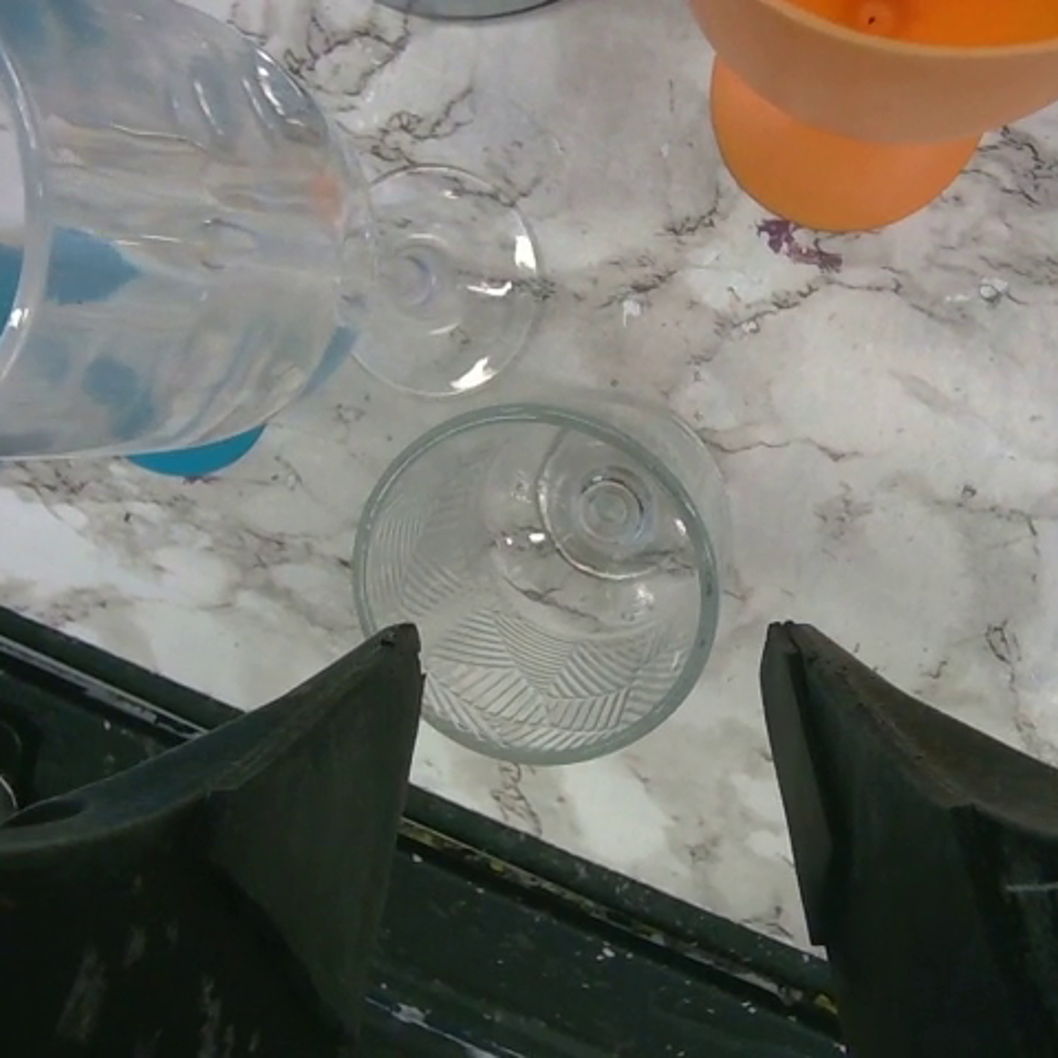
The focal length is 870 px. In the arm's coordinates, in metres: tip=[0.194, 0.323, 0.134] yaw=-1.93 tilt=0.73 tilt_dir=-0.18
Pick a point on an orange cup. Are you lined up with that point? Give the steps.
Orange cup: at (851, 104)
Going straight down, the gripper lands at: (672, 545)
Error right in the image ≈ 0.040 m
Error up in the image ≈ 0.079 m
Image right, in the arm's axes = (cos(yaw), sin(yaw)) = (cos(-1.93), sin(-1.93)) = (-0.352, -0.936)
Image up, in the arm's axes = (-sin(yaw), cos(yaw)) = (0.936, -0.352)
Move = error right · image right + error up · image up = 0.040 · (-0.352, -0.936) + 0.079 · (0.936, -0.352) = (0.060, -0.065) m
New position = tip + move = (0.194, 0.323) + (0.060, -0.065) = (0.254, 0.258) m
Distance to move = √(0.060² + (-0.065)²) = 0.088 m
Lined up (within 0.02 m)? 0.088 ≥ 0.02, so no
